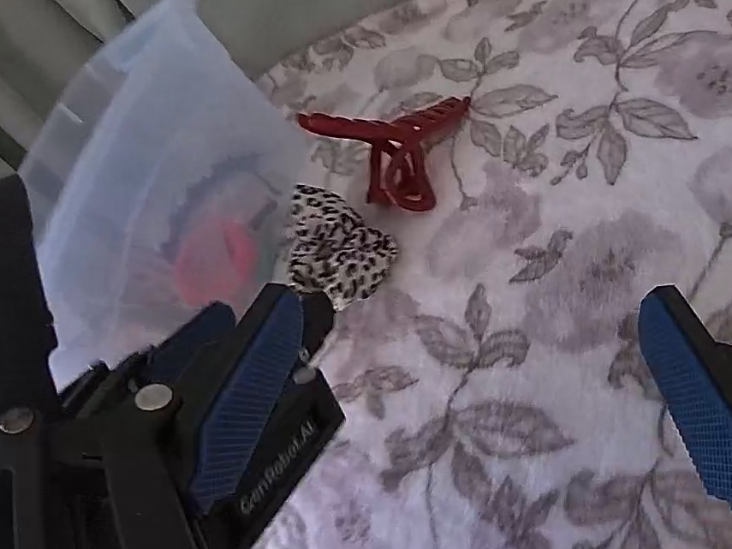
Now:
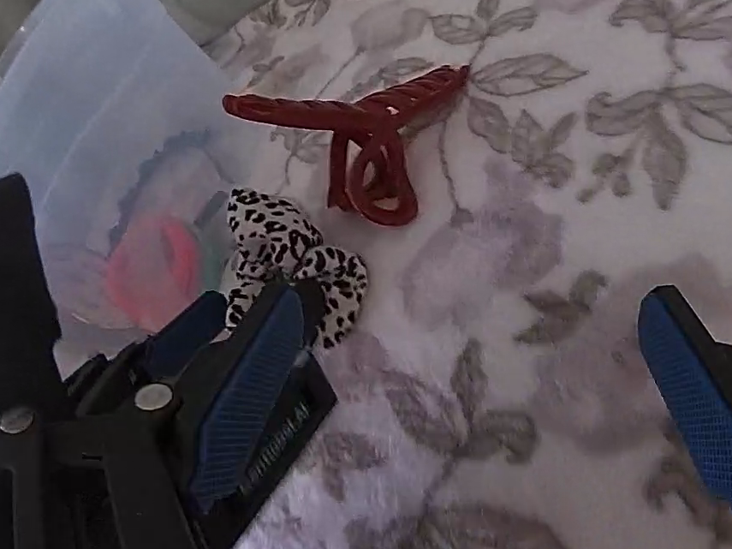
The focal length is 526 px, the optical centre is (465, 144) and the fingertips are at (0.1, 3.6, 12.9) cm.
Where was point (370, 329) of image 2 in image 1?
[401, 287]
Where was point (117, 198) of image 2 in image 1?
[169, 214]
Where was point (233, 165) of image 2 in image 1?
[280, 180]
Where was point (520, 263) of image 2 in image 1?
[511, 229]
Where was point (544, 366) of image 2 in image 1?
[531, 297]
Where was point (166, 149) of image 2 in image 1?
[214, 173]
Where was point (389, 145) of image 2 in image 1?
[413, 154]
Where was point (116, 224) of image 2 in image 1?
[168, 236]
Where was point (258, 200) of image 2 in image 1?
[316, 192]
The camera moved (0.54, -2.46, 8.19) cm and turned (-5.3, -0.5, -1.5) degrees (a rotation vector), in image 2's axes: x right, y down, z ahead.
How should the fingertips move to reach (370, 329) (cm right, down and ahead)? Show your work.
Same point in image 1: (401, 287)
Lens distortion: small
With the camera's turn undone = (401, 287) rotated by (5.3, 0.5, 1.5) degrees = (404, 234)
Disparity in y = 234 - 329 = -95 px
Pixels from centre = 234 - 144 = 90 px
Depth = (focal length * move down - pixels from centre * move ahead) / disparity = (526 * (-2.46) - 90 * 8.19) / (-95) = (-1293.96 - 737.1) / (-95) = -2031.06 / (-95) = 21.4 cm
Right of the camera ~ -4.1 cm
Down from the camera ~ 8.0 cm
From the fingertips = (right, down, depth) - fingertips = (-4.1, 8.0, 21.4) - (0.1, 3.6, 12.9) = (-4.2, 4.4, 8.5) cm
Would closing now pinch that exact spot? no
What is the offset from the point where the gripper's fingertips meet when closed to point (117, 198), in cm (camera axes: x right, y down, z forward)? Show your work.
Same point in image 1: (169, 214)
Lens distortion: too large to triangulate
Depth ~ 21.3 cm
Right of the camera ~ -16.8 cm
Down from the camera ~ 2.6 cm
From the fingertips = (right, down, depth) - fingertips = (-16.8, 2.6, 21.3) - (0.1, 3.6, 12.9) = (-16.9, -1.0, 8.4) cm
Would closing now pinch that exact spot? no
